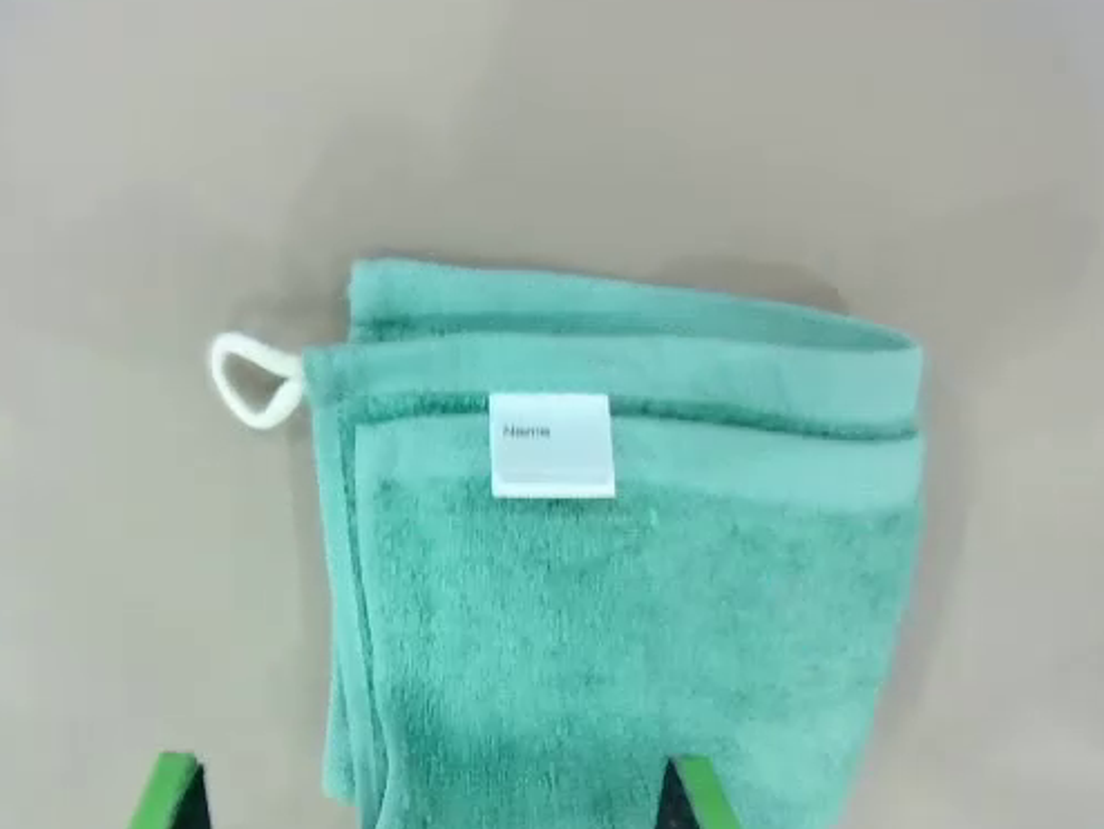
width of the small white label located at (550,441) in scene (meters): 0.032
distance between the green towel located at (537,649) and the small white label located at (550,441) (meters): 0.062
